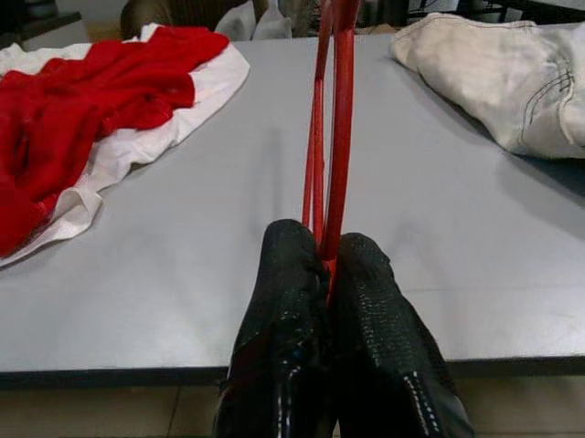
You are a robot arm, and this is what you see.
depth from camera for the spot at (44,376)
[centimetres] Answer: 17.9 centimetres
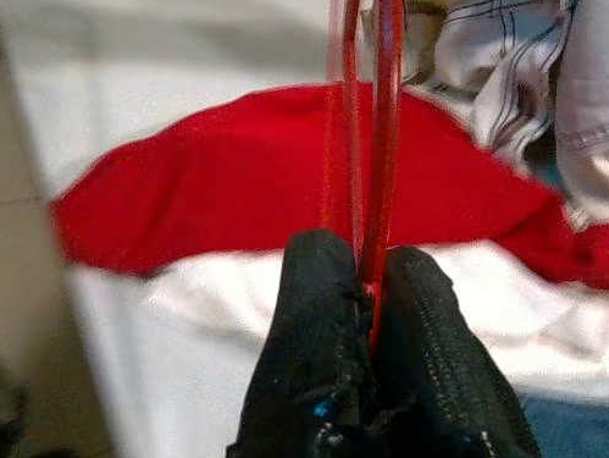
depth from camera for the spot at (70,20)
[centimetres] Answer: 34.7 centimetres
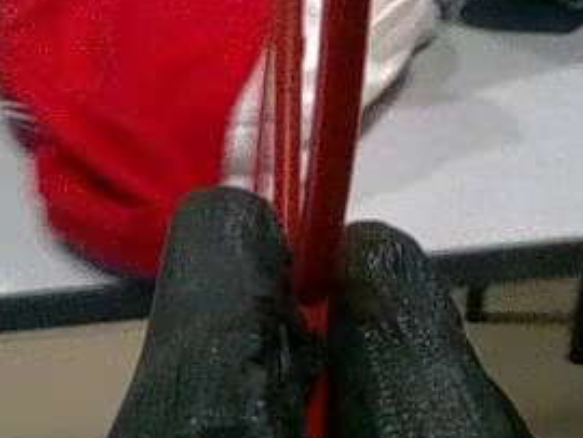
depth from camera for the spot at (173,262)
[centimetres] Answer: 7.9 centimetres
